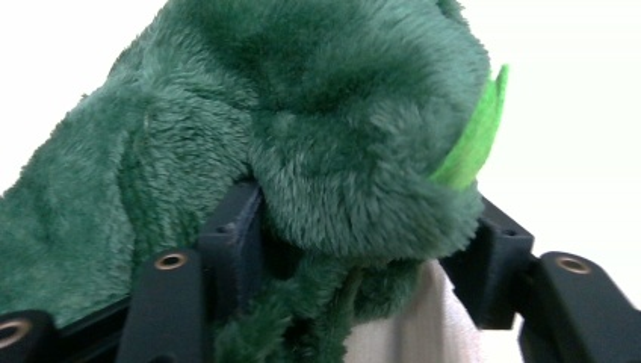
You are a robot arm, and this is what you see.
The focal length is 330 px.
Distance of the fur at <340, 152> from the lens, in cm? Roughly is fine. 8 cm.
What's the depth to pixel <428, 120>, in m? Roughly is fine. Roughly 0.07 m.
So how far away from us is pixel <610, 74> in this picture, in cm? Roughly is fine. 13 cm or so.
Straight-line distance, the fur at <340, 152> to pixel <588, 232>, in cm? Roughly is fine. 10 cm or so.
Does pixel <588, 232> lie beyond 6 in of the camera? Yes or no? no
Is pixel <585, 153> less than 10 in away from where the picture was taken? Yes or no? yes
